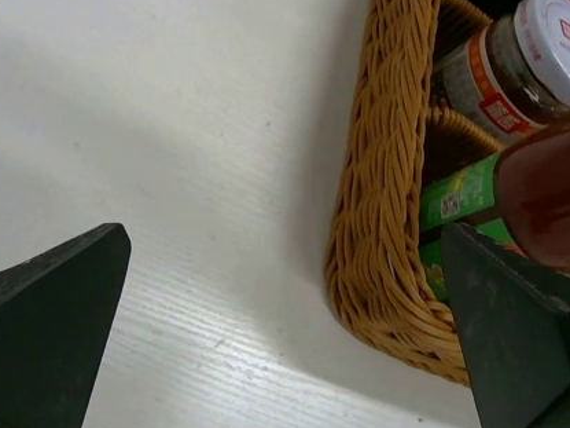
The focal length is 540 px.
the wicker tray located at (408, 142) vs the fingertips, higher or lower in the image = higher
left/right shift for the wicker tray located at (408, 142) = right 2.0 inches
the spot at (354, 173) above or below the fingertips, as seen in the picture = above
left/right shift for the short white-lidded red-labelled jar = right 4.5 inches
